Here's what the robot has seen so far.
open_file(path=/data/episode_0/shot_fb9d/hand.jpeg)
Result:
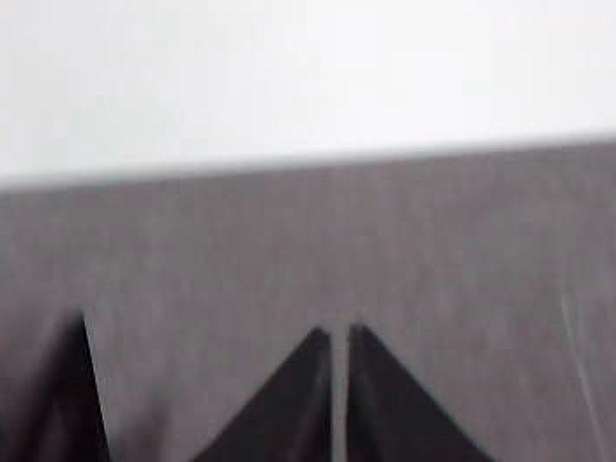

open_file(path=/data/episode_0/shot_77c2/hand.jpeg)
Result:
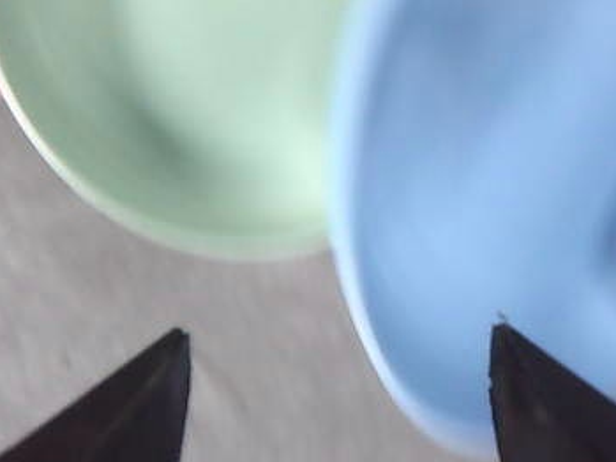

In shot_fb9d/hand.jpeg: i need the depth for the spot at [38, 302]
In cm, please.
54.0cm

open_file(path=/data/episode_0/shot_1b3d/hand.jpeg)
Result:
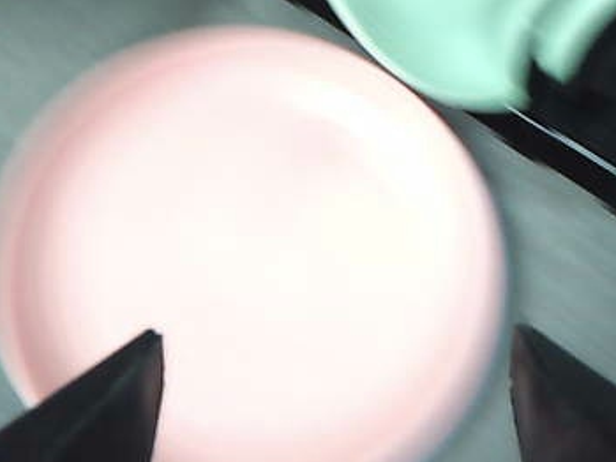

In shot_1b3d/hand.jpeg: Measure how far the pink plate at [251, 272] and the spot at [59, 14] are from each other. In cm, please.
18.1cm

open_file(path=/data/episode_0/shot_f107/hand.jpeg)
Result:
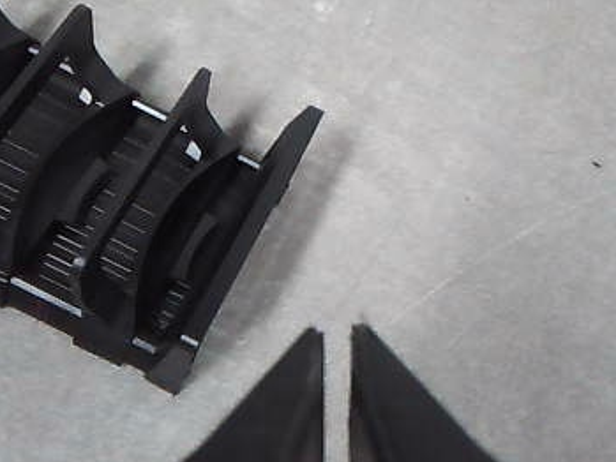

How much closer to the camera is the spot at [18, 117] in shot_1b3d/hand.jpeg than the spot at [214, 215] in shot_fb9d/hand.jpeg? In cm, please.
26.3cm

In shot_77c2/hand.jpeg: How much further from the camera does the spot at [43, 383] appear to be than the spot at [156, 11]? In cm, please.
9.1cm

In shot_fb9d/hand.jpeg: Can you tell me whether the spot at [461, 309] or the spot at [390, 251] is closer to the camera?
The spot at [461, 309]

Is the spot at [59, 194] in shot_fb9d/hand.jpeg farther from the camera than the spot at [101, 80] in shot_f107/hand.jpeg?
Yes

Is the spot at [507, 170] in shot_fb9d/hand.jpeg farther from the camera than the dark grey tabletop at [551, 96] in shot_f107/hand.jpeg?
Yes

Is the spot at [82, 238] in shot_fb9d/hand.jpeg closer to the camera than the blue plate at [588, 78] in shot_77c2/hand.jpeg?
No

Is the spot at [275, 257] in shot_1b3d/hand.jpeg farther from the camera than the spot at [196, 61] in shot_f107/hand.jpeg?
No

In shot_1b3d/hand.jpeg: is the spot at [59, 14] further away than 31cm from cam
Yes

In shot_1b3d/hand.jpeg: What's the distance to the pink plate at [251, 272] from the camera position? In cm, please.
35.1cm

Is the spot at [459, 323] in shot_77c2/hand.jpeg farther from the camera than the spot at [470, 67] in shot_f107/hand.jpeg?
No

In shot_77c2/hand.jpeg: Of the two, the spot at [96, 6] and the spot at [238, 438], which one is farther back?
The spot at [238, 438]

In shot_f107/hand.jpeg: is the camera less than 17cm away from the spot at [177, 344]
No

